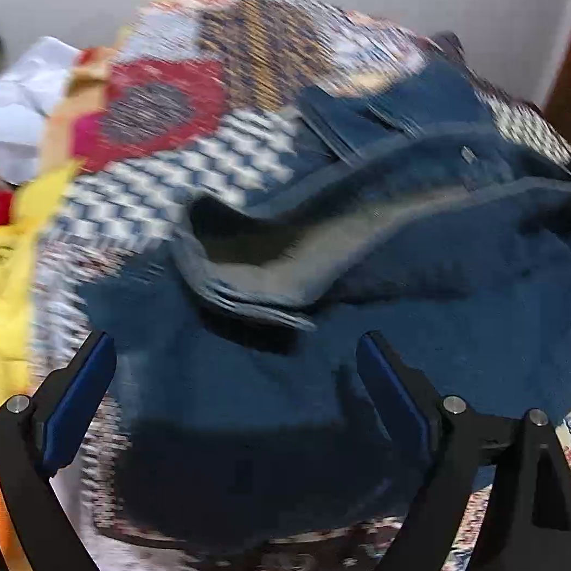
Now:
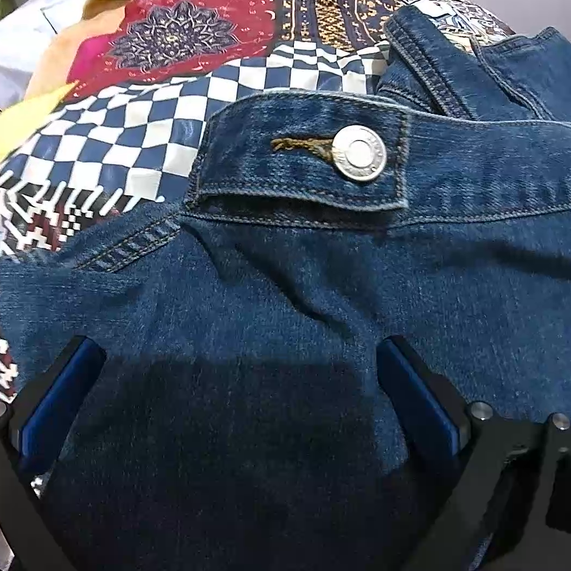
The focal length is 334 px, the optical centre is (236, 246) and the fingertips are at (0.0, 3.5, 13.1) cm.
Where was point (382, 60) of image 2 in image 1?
[298, 121]
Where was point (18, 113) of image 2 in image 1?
[41, 186]
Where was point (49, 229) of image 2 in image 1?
[104, 267]
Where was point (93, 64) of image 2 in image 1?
[88, 141]
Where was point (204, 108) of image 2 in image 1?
[184, 175]
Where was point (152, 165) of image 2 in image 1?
[165, 218]
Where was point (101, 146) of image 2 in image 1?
[124, 208]
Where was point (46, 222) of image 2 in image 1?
[101, 262]
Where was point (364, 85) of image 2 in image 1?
[286, 142]
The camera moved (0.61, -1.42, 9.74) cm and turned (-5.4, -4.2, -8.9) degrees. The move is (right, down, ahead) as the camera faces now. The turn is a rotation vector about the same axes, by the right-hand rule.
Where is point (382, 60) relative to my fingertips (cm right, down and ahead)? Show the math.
Match in image 1: (298, 121)
Lens distortion: too large to triangulate
Depth ≈ 16.2 cm
Right of the camera ≈ 8.7 cm
Down from the camera ≈ -11.0 cm
Offset = (right, down, depth) - fingertips = (8.7, -11.0, 16.2) - (0.0, 3.5, 13.1) = (8.7, -14.5, 3.1) cm
Is that point where the fingertips would close? no
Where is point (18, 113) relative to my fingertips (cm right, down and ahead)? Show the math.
Match in image 1: (41, 186)
Lens distortion: too large to triangulate
Depth ≈ 20.3 cm
Right of the camera ≈ -16.8 cm
Down from the camera ≈ -10.2 cm
Offset = (right, down, depth) - fingertips = (-16.8, -10.2, 20.3) - (0.0, 3.5, 13.1) = (-16.8, -13.7, 7.2) cm
Is that point where the fingertips would close? no
